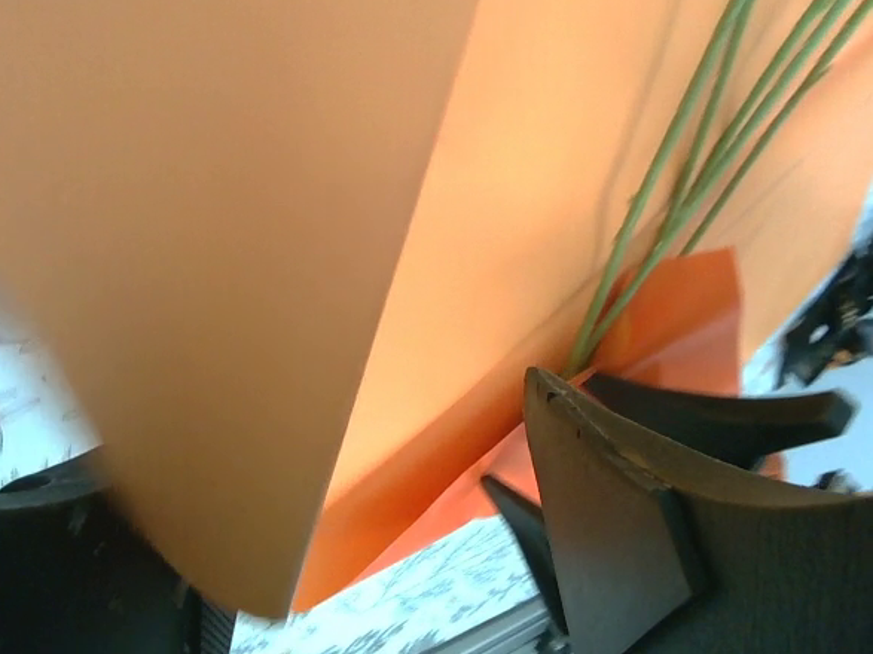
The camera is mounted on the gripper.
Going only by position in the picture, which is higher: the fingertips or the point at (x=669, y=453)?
The fingertips are higher in the picture.
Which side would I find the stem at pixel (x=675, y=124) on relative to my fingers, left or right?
My answer: right.
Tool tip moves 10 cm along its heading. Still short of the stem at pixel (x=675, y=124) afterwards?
yes
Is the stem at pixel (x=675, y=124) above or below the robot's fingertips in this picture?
The stem at pixel (x=675, y=124) appears above the robot's fingertips in the picture.
